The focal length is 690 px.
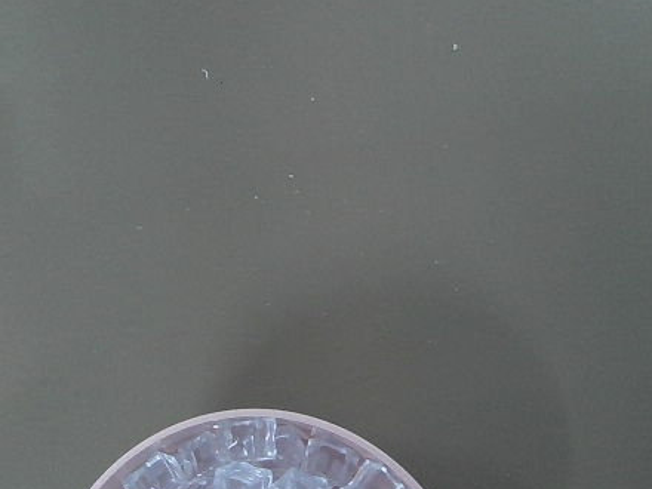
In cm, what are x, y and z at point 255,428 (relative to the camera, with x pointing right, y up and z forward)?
(-3.4, -8.9, 32.7)

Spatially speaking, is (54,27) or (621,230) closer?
(621,230)

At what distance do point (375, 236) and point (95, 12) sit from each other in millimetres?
231

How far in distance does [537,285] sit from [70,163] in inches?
11.71

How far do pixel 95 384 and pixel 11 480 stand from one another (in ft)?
0.26

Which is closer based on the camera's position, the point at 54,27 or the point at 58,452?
the point at 58,452

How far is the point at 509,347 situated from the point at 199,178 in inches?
8.42

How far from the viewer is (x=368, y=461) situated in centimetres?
34.0

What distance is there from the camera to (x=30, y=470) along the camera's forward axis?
41.1 cm

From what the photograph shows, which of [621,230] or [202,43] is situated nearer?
[621,230]

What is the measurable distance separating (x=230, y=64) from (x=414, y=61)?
11.5 cm

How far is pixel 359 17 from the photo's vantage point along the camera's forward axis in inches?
17.16

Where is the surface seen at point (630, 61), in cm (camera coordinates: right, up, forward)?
(18.3, 11.0, 42.4)

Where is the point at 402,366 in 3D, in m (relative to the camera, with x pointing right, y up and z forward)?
(0.045, -0.073, 0.408)

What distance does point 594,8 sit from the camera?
42.9 centimetres

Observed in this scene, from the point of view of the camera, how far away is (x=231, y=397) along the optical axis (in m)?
0.41

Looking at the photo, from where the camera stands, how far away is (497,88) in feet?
1.40

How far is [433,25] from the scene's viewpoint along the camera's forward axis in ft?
1.42

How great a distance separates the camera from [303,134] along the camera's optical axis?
42.8cm

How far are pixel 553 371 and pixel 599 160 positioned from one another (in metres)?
0.13

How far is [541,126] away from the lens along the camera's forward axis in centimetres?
42.2
